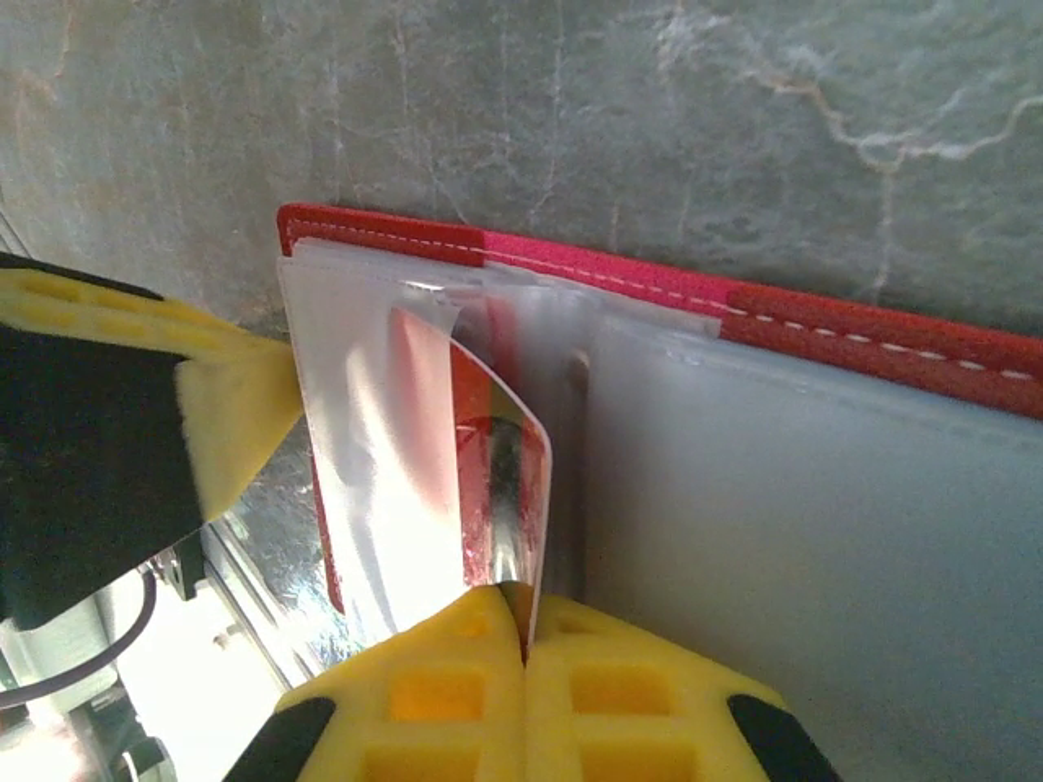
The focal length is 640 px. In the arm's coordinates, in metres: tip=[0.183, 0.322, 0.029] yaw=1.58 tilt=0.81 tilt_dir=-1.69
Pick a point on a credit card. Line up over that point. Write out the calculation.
Credit card: pixel (502, 473)
Spot straight below the gripper: (586, 587)
Offset right in the image ≈ -0.017 m
Offset up in the image ≈ 0.015 m
Image right, in the arm's axes = (cos(yaw), sin(yaw)) = (cos(1.58), sin(1.58)) = (-0.009, 1.000)
Image up, in the arm's axes = (-sin(yaw), cos(yaw)) = (-1.000, -0.009)
Move = offset right × image right + offset up × image up = -0.017 × (-0.009, 1.000) + 0.015 × (-1.000, -0.009) = (-0.015, -0.017) m
Target = tip + move = (0.183, 0.322) + (-0.015, -0.017) = (0.168, 0.305) m
Distance to move = √((-0.015)² + (-0.017)²) = 0.023 m
Lined up before the move (within 0.02 m)? 0.023 ≥ 0.02, so no
